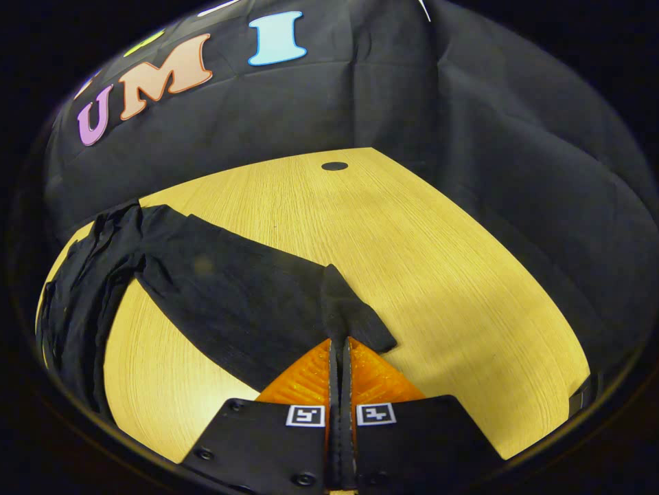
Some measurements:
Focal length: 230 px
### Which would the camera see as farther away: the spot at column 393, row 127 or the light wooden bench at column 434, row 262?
The spot at column 393, row 127

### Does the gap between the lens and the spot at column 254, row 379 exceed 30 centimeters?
No

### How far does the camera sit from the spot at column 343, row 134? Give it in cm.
56 centimeters

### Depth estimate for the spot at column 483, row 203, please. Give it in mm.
570 millimeters

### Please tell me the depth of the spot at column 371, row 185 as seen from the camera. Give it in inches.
14 inches

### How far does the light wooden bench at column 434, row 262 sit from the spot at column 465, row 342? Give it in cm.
10 centimeters

